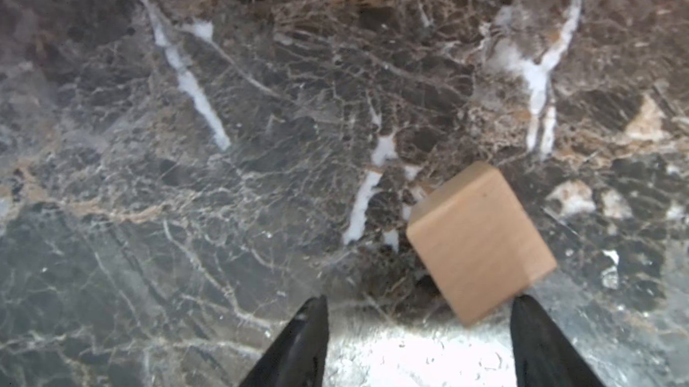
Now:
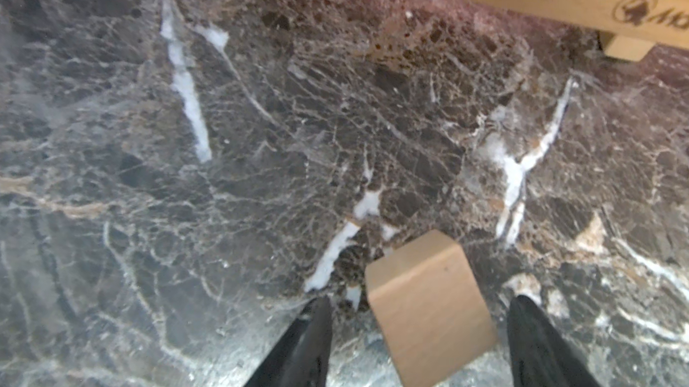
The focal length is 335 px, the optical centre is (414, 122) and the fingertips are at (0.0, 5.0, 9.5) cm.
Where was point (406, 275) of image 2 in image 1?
[440, 209]
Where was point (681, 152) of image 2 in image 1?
out of view
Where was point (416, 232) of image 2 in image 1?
[439, 166]
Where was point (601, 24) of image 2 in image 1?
out of view
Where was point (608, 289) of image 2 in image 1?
[677, 176]
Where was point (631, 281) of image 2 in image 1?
out of view
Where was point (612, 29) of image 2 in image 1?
out of view
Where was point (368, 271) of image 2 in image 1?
[395, 213]
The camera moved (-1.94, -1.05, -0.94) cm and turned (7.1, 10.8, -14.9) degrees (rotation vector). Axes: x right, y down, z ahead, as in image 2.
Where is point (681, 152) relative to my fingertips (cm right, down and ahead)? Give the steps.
Match in image 1: out of view, so can't triangulate
Estimated depth ≈ 14.8 cm
Right of the camera ≈ 11.9 cm
Down from the camera ≈ 1.2 cm
Offset = (right, down, depth) - fingertips = (11.9, 1.2, 14.8) - (0.0, 5.0, 9.5) = (11.9, -3.8, 5.3) cm
Between the fingers? no
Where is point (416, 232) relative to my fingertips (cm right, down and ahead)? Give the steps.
Match in image 1: (439, 166)
Lens distortion: small
With the camera's turn undone = (439, 166) rotated by (-7.1, -10.8, 14.9) degrees = (358, 206)
Disparity in x = 358 - 416 = -58 px
Pixels from centre = 358 - 414 = -56 px
Depth = (focal length * move right - pixels from centre * move ahead) / disparity = (335 * (-1.94) - (-56) * (-0.94)) / (-58) = (-649.9 - 52.64) / (-58) = -702.54 / (-58) = 12.1 cm
Right of the camera ≈ 0.1 cm
Down from the camera ≈ 3.7 cm
Offset = (right, down, depth) - fingertips = (0.1, 3.7, 12.1) - (0.0, 5.0, 9.5) = (0.1, -1.3, 2.6) cm
Between the fingers? no
